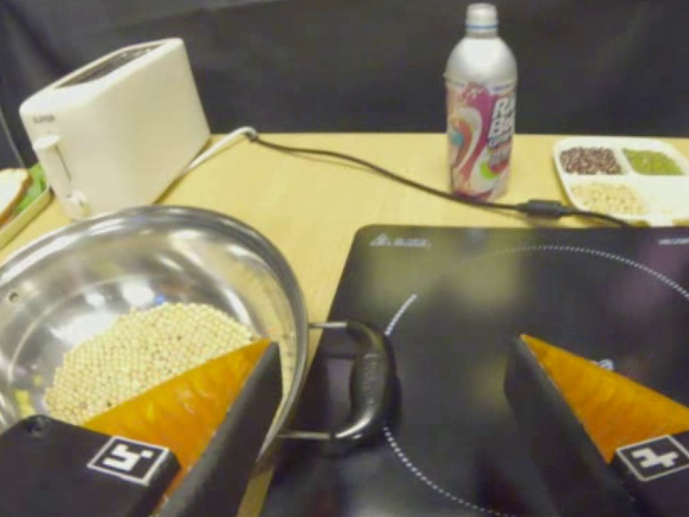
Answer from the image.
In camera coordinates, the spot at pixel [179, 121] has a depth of 20.3 in.
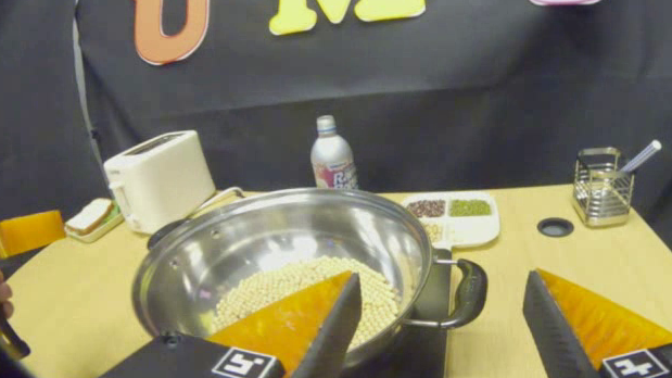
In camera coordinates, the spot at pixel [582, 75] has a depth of 20.8 in.
